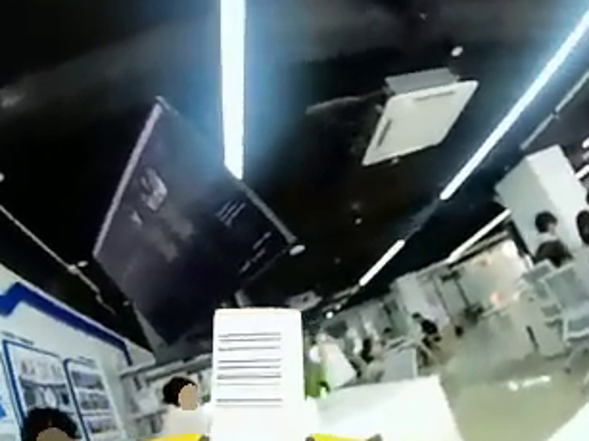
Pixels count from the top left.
Which has the larger depth value, the surface at (557,292) or the surface at (520,14)? the surface at (520,14)
Verify: the surface at (353,326) has smaller depth from the camera than the surface at (102,56). True or false? false
depth of the surface at (380,129) about 330 centimetres
How far does the camera sit from the surface at (568,294)? about 228 centimetres
Length of the straight line joining the surface at (380,129) and the surface at (353,326)? about 350 centimetres
Determine whether the surface at (73,71) is located at a distance greater than 300 centimetres from the camera. True or false? false
